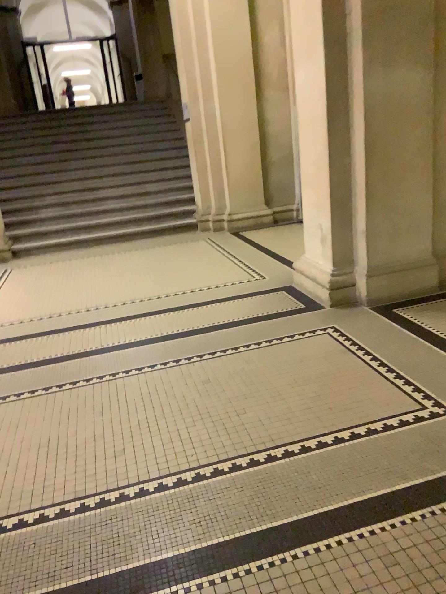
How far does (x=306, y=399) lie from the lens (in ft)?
8.40

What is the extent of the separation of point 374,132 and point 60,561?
3089 mm

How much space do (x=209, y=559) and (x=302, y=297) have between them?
2.60 meters

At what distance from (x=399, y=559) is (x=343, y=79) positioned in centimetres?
298

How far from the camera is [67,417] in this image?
2.64 m

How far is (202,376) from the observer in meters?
2.95

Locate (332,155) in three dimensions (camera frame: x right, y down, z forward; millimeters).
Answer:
(808, -991, 3627)

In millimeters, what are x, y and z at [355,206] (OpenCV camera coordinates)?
(965, -608, 3574)

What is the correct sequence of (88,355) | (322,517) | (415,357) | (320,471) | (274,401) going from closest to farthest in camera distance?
(322,517) → (320,471) → (274,401) → (415,357) → (88,355)

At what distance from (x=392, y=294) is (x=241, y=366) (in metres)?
1.44

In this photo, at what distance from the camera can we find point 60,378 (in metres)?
3.11

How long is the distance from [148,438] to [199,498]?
52 centimetres

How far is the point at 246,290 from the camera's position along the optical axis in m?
4.36

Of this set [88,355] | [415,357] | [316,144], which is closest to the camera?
[415,357]

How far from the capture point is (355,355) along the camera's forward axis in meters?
2.96

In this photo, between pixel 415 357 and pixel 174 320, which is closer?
pixel 415 357

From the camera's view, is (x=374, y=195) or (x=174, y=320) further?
(x=174, y=320)

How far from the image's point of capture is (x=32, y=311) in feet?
14.5

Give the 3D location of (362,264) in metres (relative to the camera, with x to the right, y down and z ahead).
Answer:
(1.03, -0.19, 3.64)

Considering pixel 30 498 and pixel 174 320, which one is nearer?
pixel 30 498

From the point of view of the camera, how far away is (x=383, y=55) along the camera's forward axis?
3.28 metres

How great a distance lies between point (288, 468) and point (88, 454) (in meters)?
0.93

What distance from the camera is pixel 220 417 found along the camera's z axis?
8.18ft
